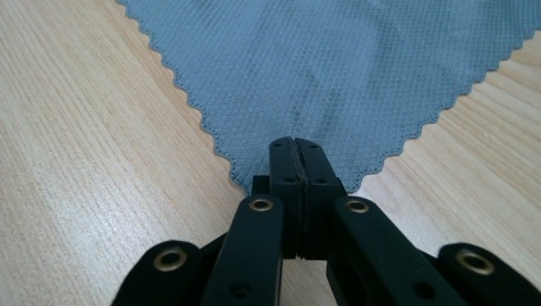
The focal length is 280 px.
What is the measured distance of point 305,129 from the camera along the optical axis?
124 mm

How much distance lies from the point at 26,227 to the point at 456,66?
0.206 meters

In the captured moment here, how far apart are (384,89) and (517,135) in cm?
6.5

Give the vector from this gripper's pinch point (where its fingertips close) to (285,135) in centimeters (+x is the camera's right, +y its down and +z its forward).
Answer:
(-0.2, -1.4, 1.0)

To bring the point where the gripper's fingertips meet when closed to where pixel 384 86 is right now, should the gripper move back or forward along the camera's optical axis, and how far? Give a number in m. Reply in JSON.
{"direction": "forward", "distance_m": 0.025}

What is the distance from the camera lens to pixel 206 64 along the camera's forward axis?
0.137m

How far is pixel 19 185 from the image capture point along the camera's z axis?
0.106 metres

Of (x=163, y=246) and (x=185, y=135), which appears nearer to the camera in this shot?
(x=163, y=246)

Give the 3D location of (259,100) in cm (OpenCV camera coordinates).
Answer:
(-0.5, -2.5, 13.0)

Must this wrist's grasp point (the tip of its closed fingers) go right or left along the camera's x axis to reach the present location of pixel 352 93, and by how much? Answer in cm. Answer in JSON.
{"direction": "right", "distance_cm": 3.1}

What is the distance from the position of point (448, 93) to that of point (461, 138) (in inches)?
1.00

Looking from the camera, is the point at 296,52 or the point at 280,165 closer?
the point at 280,165

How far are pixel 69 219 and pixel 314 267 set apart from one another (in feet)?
0.300

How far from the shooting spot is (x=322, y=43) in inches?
5.76

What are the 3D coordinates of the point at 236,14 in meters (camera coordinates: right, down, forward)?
(-0.018, -0.076, 0.153)

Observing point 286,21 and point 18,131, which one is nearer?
point 18,131

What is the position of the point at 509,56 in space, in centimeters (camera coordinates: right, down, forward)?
(13.2, -5.3, 15.2)

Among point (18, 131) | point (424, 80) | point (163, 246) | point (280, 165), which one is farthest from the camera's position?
point (424, 80)

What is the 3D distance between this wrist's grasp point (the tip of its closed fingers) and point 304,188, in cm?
3.3

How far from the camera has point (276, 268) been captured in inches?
2.09

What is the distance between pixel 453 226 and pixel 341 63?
0.293ft

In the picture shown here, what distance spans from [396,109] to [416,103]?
0.037 ft

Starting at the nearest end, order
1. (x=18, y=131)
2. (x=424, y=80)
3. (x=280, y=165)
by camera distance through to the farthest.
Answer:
(x=280, y=165)
(x=18, y=131)
(x=424, y=80)

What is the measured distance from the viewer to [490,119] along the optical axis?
0.133 metres

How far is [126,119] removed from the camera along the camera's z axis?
0.121 metres

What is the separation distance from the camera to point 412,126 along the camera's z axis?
0.128 m

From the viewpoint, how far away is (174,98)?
12.7cm
